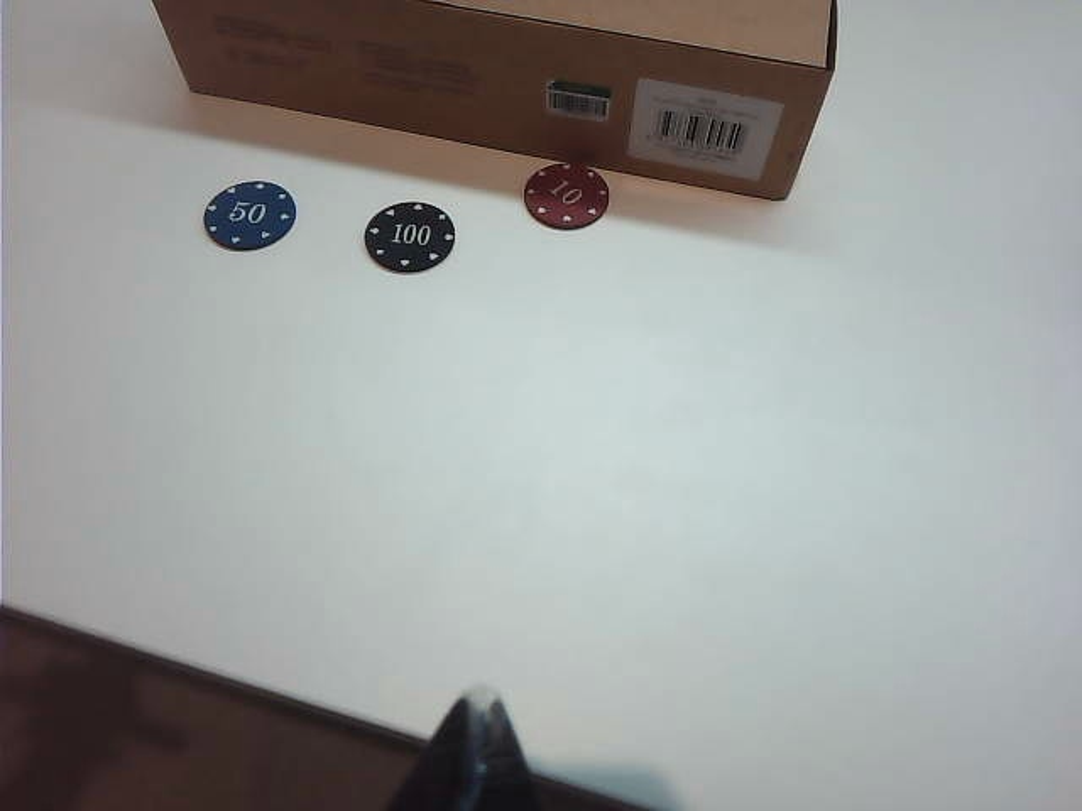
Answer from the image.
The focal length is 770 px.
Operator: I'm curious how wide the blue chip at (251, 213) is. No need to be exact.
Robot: Just about 4 cm.
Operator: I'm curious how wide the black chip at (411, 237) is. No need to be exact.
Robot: Just about 4 cm.
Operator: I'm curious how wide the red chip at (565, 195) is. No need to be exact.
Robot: Just about 4 cm.
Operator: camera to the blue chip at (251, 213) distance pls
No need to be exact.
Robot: About 34 cm.
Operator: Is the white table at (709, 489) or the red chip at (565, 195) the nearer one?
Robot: The white table is nearer.
